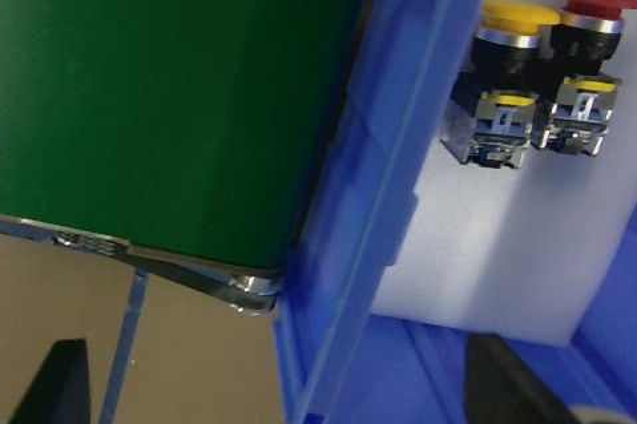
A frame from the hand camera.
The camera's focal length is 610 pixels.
<question>How far must the end effector travel sideways and vertically to aim directly at the yellow-capped push-button at <500, 73>?</question>
<answer>Right 0.121 m, then up 0.071 m.</answer>
<question>Camera view: the red mushroom-capped push-button at <583, 73> left or right of the gripper?</question>
<answer>Right.</answer>
<question>Would the gripper still be short of the yellow-capped push-button at <500, 73> after advancing 0.3 m in the direction it points?</question>
<answer>No.</answer>
<question>gripper pushed 0.08 m where it points... still short of the red mushroom-capped push-button at <583, 73>?</question>
<answer>Yes.</answer>
